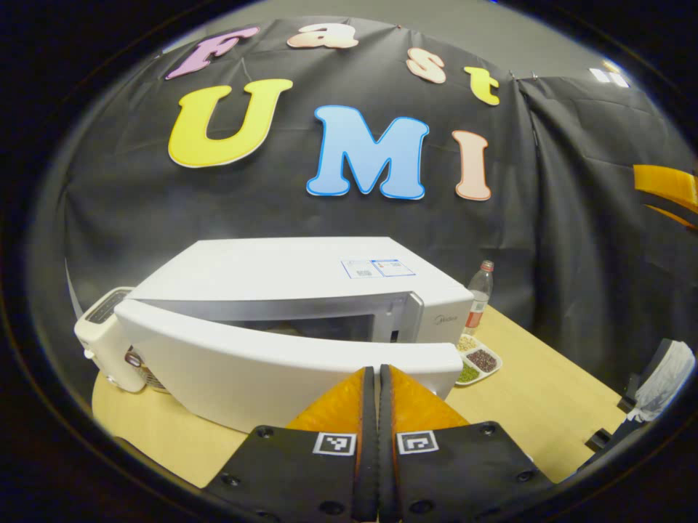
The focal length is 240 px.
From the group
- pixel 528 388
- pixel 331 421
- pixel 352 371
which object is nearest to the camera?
pixel 331 421

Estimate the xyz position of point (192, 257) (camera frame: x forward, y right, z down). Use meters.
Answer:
(0.332, -0.269, -0.009)

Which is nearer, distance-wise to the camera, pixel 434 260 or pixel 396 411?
pixel 396 411

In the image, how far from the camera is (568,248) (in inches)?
23.12

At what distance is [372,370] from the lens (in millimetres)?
127

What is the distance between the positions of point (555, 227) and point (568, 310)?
1.275 ft

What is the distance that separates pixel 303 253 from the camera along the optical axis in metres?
0.372

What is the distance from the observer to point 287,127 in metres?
0.516

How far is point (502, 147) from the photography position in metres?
0.695

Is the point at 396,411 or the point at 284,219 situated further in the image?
the point at 284,219

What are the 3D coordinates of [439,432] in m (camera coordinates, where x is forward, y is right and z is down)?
(0.057, 0.030, 0.070)

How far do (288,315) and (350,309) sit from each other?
67 mm

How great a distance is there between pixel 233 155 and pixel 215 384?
0.568m

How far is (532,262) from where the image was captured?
2.498ft

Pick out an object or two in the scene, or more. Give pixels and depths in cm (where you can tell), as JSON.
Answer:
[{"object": "white microwave oven", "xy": [285, 290], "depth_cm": 24.2}, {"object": "wooden tabletop", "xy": [532, 392], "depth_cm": 31.3}, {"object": "white toaster", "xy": [99, 331]}, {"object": "small bottle", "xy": [478, 294]}]

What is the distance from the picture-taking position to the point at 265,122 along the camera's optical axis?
0.476 metres

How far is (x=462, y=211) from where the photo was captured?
2.359ft

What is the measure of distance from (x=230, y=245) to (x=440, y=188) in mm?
637
